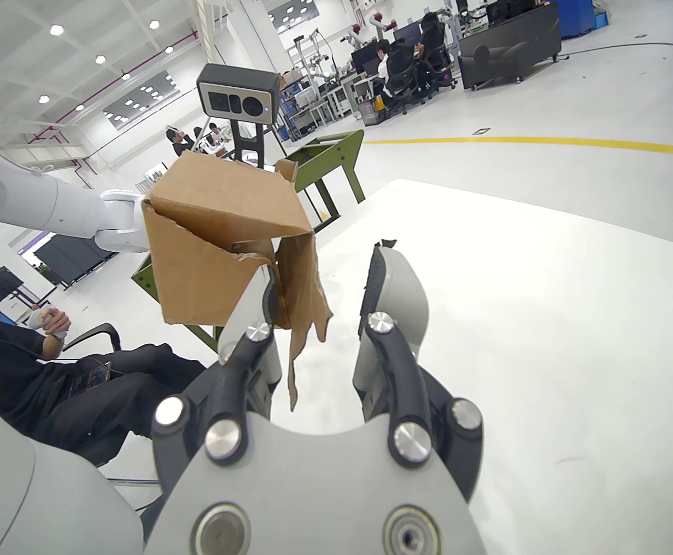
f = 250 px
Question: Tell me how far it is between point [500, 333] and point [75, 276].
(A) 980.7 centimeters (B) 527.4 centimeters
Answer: (B) 527.4 centimeters

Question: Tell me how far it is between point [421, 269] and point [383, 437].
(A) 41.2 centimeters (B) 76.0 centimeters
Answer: (A) 41.2 centimeters

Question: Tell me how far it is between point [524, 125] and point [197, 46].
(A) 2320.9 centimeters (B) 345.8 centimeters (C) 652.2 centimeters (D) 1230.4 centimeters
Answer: (C) 652.2 centimeters

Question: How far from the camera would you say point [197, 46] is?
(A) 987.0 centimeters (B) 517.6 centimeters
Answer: (B) 517.6 centimeters

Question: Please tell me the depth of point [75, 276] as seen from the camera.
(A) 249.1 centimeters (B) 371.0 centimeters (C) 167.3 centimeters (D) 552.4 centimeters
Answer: (B) 371.0 centimeters

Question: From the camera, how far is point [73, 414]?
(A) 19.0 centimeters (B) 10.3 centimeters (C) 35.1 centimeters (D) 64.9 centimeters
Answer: (D) 64.9 centimeters

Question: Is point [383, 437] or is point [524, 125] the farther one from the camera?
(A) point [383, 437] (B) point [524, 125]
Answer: (B) point [524, 125]

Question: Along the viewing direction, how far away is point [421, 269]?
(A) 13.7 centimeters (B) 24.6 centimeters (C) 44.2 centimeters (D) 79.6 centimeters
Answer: (C) 44.2 centimeters

